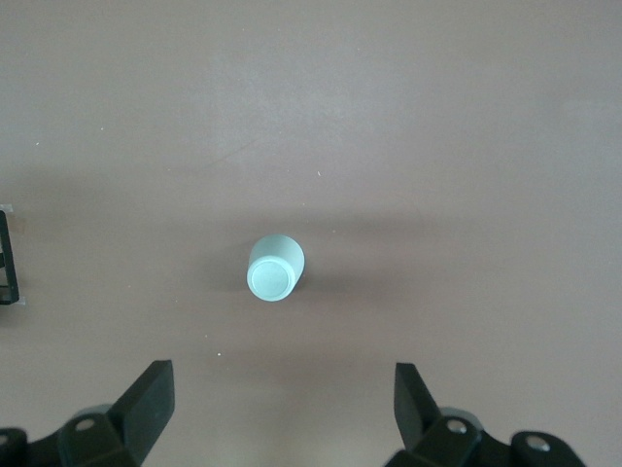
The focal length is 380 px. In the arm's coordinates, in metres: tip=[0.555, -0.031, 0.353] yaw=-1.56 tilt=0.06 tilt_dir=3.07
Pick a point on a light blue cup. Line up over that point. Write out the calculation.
Light blue cup: pixel (277, 258)
Where the gripper would land: (304, 234)
Error right in the image ≈ -0.029 m
Error up in the image ≈ -0.014 m
Image right, in the arm's axes = (cos(yaw), sin(yaw)) = (cos(-1.56), sin(-1.56)) = (0.011, -1.000)
Image up, in the arm's axes = (-sin(yaw), cos(yaw)) = (1.000, 0.011)
Move = error right * image right + error up * image up = -0.029 * (0.011, -1.000) + (-0.014) * (1.000, 0.011) = (-0.014, 0.029) m
Target = tip + move = (0.555, -0.031) + (-0.014, 0.029) = (0.541, -0.002) m
Distance to move = sqrt((-0.014)^2 + 0.029^2) = 0.032 m
Lined up to begin with (within 0.02 m)? 0.032 >= 0.02, so no
